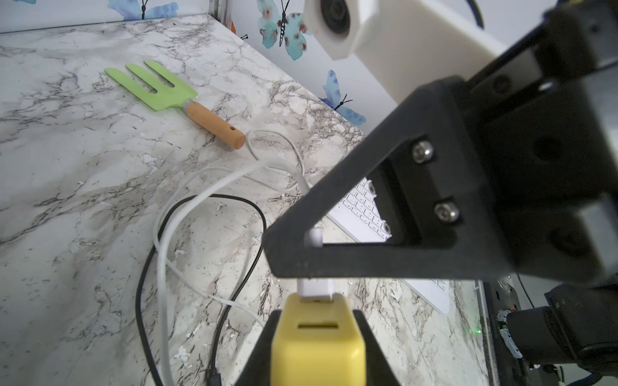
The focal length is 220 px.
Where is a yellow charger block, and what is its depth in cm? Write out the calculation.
Location: (318, 342)
Endpoints: (273, 339), (363, 339)
Apparent size = 363 - 273 = 90 px
Real size ~ 2.6 cm
Distance from the camera = focal length * real size / apparent size = 220 * 2.6 / 90 = 6.4 cm
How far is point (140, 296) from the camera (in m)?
0.179
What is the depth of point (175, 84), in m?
0.315
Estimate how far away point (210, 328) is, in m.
0.188
